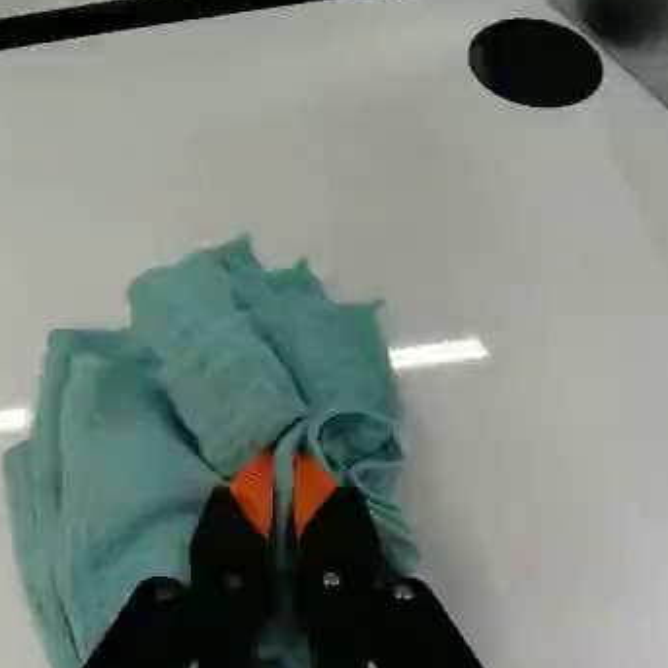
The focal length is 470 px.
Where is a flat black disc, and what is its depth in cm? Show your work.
Location: (534, 59)
Edges: (467, 55), (603, 70)
Apparent span = √((603 − 467)² + (70 − 55)²) = 137 px
Actual span ≈ 9.2 cm
Depth = focal length × actual span ÷ apparent span = 470 × 9.2 ÷ 137 = 31.6 cm
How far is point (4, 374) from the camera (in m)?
0.242
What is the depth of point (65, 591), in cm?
18.1
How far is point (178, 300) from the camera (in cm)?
20.5
